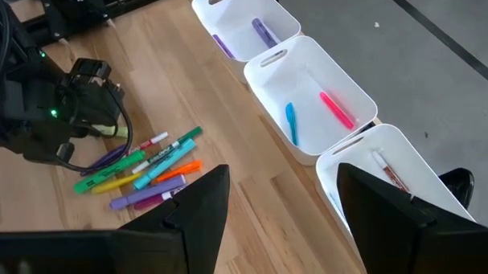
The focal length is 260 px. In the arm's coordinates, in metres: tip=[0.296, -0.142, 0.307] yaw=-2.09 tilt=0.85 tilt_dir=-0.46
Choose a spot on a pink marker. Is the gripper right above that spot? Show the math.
Pink marker: pixel (343, 117)
Spot straight below the gripper: (284, 240)
Gap right in the picture ≈ 0.113 m
Gap up in the picture ≈ 0.199 m
Picture right, in the arm's axes = (cos(yaw), sin(yaw)) = (cos(-2.09), sin(-2.09)) = (-0.496, -0.868)
Picture up, in the arm's axes = (-sin(yaw), cos(yaw)) = (0.868, -0.496)
Move = gap right × picture right + gap up × picture up = 0.113 × (-0.496, -0.868) + 0.199 × (0.868, -0.496) = (0.117, -0.197) m
New position = tip + move = (0.296, -0.142) + (0.117, -0.197) = (0.413, -0.339) m
Length of the move = √(0.117² + (-0.197)²) = 0.229 m
Lined up (within 0.02 m)? 0.229 ≥ 0.02, so no
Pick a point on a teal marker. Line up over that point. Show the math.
Teal marker: pixel (170, 158)
Spot straight below the gripper: (284, 240)
Gap right in the picture ≈ -0.187 m
Gap up in the picture ≈ 0.127 m
Picture right, in the arm's axes = (cos(yaw), sin(yaw)) = (cos(-2.09), sin(-2.09)) = (-0.496, -0.868)
Picture up, in the arm's axes = (-sin(yaw), cos(yaw)) = (0.868, -0.496)
Move = gap right × picture right + gap up × picture up = -0.187 × (-0.496, -0.868) + 0.127 × (0.868, -0.496) = (0.203, 0.099) m
New position = tip + move = (0.296, -0.142) + (0.203, 0.099) = (0.499, -0.043) m
Length of the move = √(0.203² + 0.099²) = 0.226 m
Lined up to begin with (within 0.02 m)? 0.226 ≥ 0.02, so no
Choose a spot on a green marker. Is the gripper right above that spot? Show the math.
Green marker: pixel (99, 177)
Spot straight below the gripper: (284, 240)
Gap right in the picture ≈ -0.304 m
Gap up in the picture ≈ 0.096 m
Picture right, in the arm's axes = (cos(yaw), sin(yaw)) = (cos(-2.09), sin(-2.09)) = (-0.496, -0.868)
Picture up, in the arm's axes = (-sin(yaw), cos(yaw)) = (0.868, -0.496)
Move = gap right × picture right + gap up × picture up = -0.304 × (-0.496, -0.868) + 0.096 × (0.868, -0.496) = (0.234, 0.216) m
New position = tip + move = (0.296, -0.142) + (0.234, 0.216) = (0.530, 0.074) m
Length of the move = √(0.234² + 0.216²) = 0.318 m
Lined up (within 0.02 m)? 0.318 ≥ 0.02, so no
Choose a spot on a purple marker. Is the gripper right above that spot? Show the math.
Purple marker: pixel (175, 182)
Spot straight below the gripper: (284, 240)
Gap right in the picture ≈ -0.172 m
Gap up in the picture ≈ 0.086 m
Picture right, in the arm's axes = (cos(yaw), sin(yaw)) = (cos(-2.09), sin(-2.09)) = (-0.496, -0.868)
Picture up, in the arm's axes = (-sin(yaw), cos(yaw)) = (0.868, -0.496)
Move = gap right × picture right + gap up × picture up = -0.172 × (-0.496, -0.868) + 0.086 × (0.868, -0.496) = (0.160, 0.107) m
New position = tip + move = (0.296, -0.142) + (0.160, 0.107) = (0.456, -0.035) m
Length of the move = √(0.160² + 0.107²) = 0.192 m
Lined up (within 0.02 m)? 0.192 ≥ 0.02, so no
